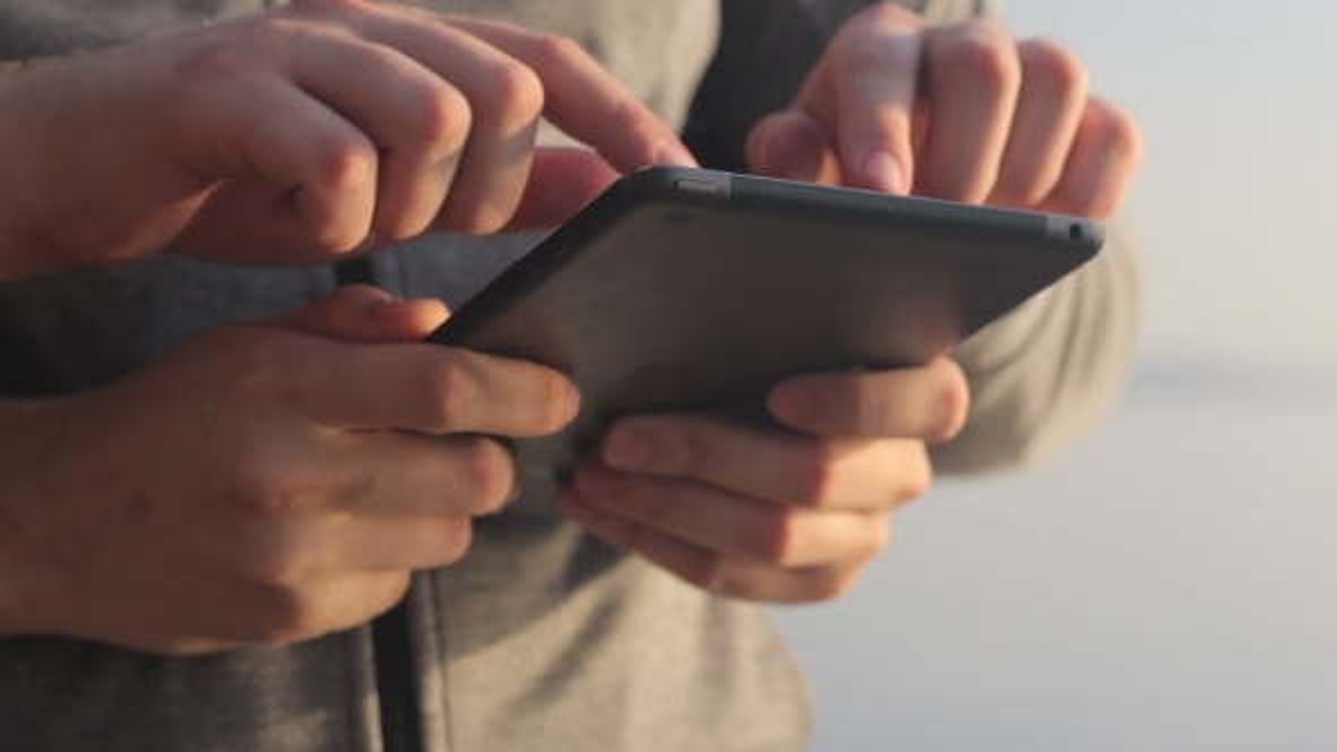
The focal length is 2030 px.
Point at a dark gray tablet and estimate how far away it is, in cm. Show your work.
Pixel: (751, 291)
Endpoints: (433, 340), (1100, 236)
Apparent size = √((1100 − 433)² + (340 − 236)²) = 675 px
True size ≈ 17.5 cm
Distance = focal length × true size ÷ apparent size = 2030 × 17.5 ÷ 675 = 52.6 cm
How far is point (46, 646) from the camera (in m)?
0.62
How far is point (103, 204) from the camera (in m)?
0.54
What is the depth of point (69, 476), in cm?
58.1
